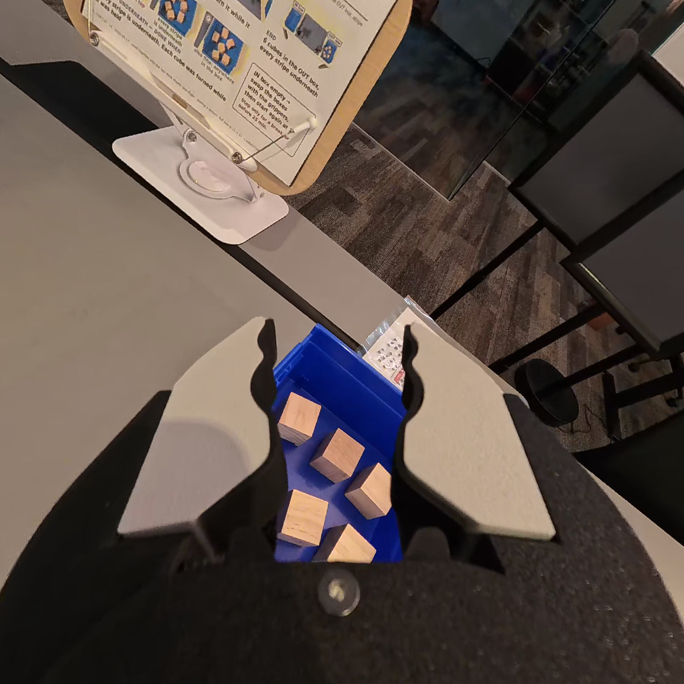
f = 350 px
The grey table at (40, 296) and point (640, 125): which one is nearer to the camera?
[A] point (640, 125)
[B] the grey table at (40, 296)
[B] the grey table at (40, 296)
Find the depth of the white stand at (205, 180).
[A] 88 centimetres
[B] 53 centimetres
[B] 53 centimetres
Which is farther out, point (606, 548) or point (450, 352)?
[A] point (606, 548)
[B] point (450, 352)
[B] point (450, 352)
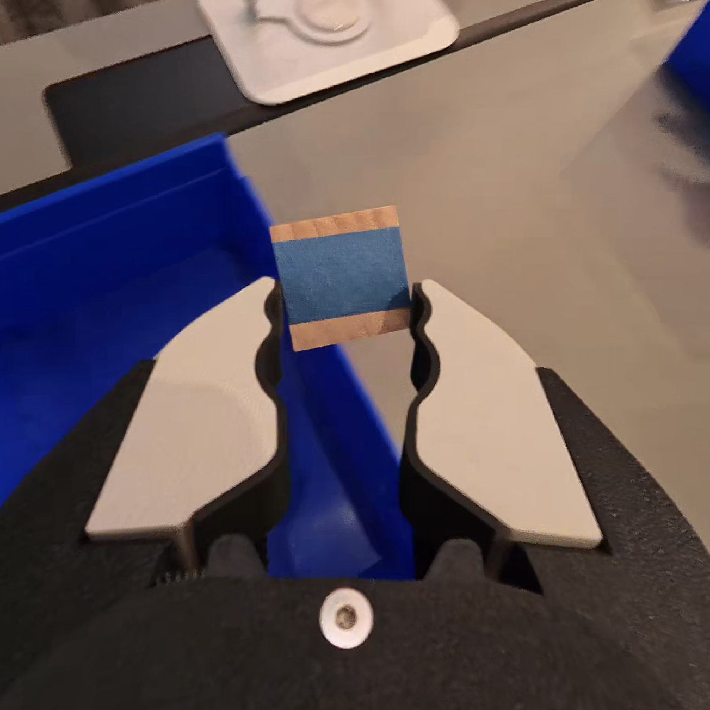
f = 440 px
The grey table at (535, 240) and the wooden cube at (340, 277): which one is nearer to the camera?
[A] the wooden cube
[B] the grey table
[A] the wooden cube
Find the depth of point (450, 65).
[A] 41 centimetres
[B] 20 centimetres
[A] 41 centimetres
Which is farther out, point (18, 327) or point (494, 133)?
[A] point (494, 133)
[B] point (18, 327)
[A] point (494, 133)
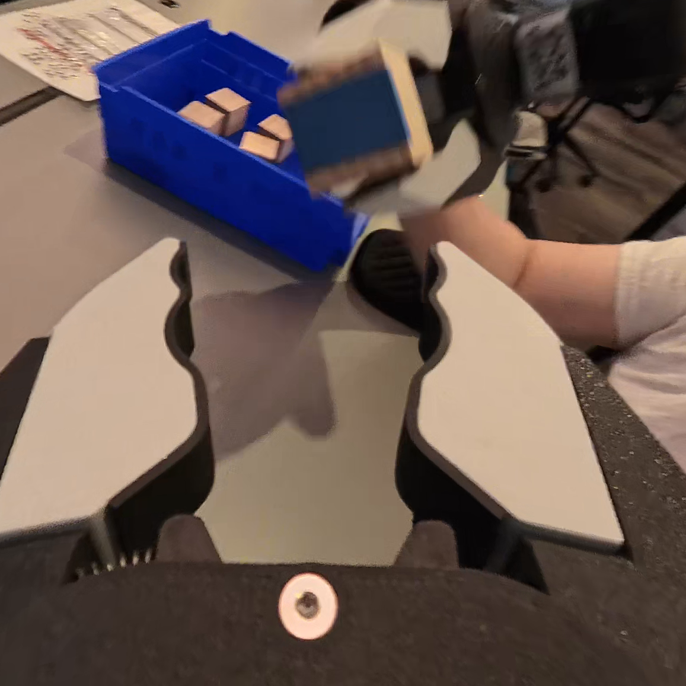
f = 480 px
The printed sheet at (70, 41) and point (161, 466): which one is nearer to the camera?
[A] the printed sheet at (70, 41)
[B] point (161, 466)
[B] point (161, 466)
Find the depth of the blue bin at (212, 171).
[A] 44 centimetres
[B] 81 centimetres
[A] 44 centimetres
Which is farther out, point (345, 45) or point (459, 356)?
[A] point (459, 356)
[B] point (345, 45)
[B] point (345, 45)
